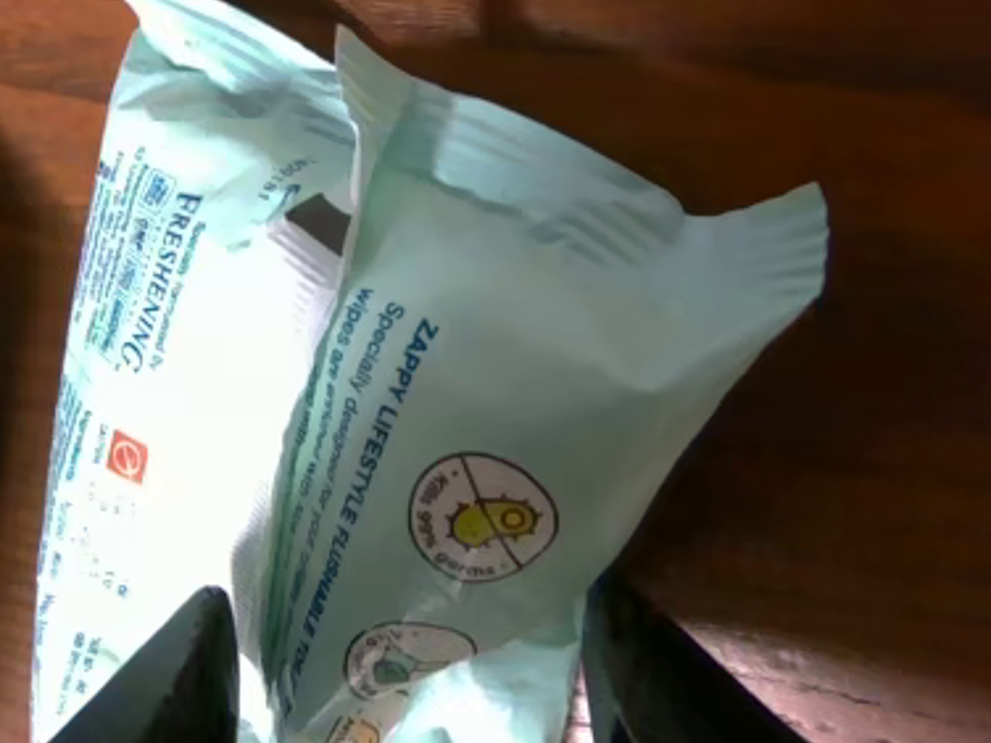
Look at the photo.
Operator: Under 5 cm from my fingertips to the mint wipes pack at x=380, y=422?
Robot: Yep
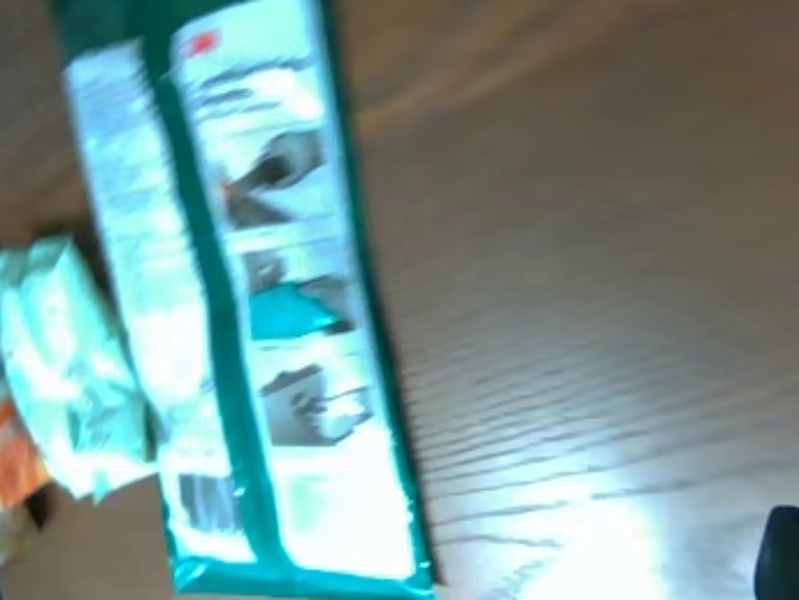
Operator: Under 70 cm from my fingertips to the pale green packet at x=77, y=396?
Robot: Yep
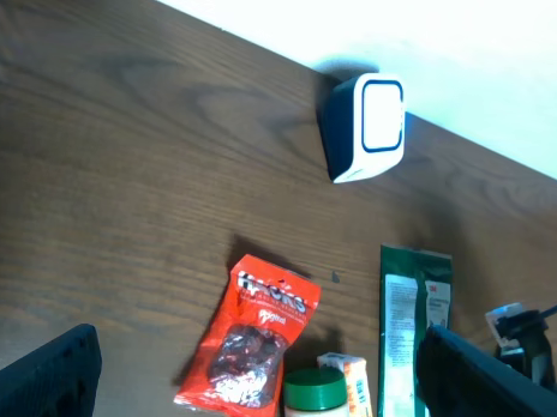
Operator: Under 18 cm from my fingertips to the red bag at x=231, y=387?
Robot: Nope
